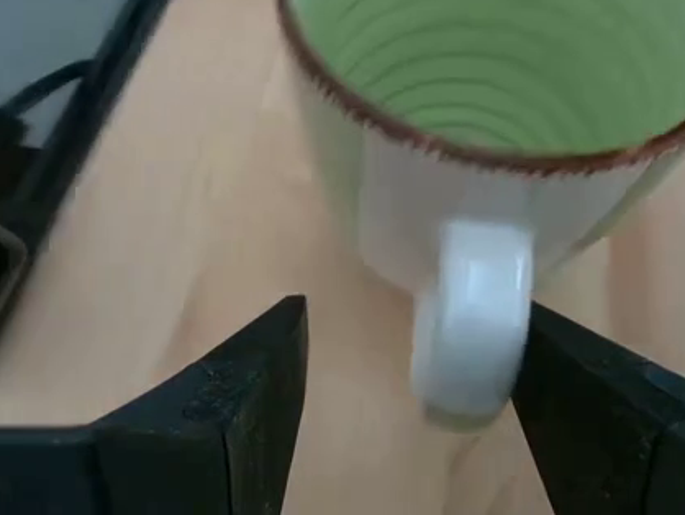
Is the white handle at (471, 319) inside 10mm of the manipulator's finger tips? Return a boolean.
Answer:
False
